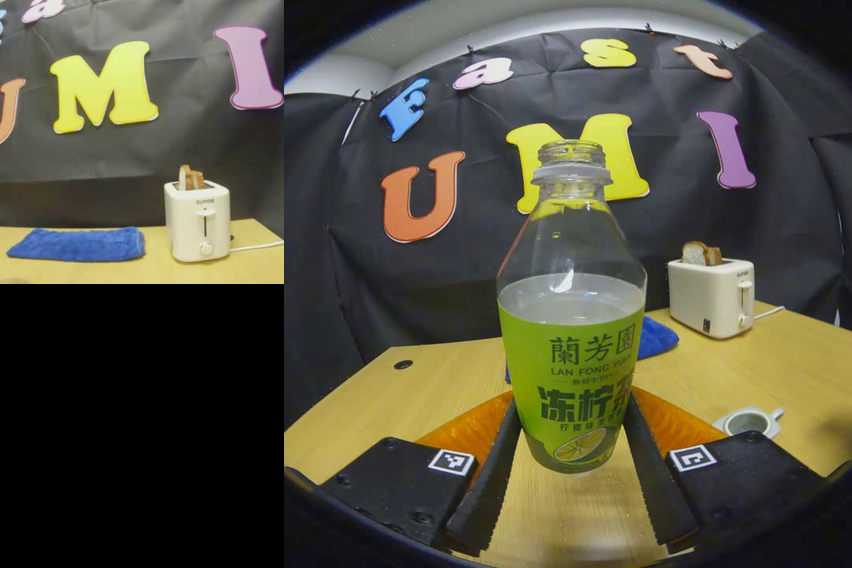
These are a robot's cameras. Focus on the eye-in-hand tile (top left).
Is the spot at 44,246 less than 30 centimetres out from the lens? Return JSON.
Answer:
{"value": false}
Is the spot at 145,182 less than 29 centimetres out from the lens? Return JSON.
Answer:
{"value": false}
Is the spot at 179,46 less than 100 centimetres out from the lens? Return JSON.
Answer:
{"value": true}
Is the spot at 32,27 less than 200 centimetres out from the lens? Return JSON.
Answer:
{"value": true}
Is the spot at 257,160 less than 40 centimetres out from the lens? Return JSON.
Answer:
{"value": false}
